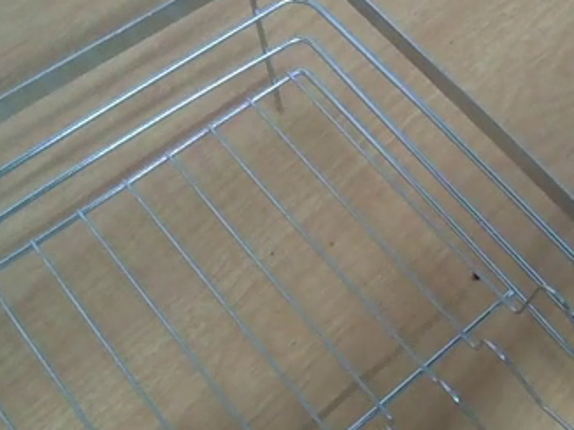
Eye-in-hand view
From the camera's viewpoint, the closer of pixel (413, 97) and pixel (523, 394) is pixel (523, 394).
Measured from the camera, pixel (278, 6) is 48 centimeters away.
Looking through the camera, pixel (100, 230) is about 43 centimeters away.
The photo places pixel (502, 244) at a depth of 41 centimeters.
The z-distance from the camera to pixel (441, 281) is 40 centimeters.
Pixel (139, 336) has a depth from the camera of 40 centimeters.
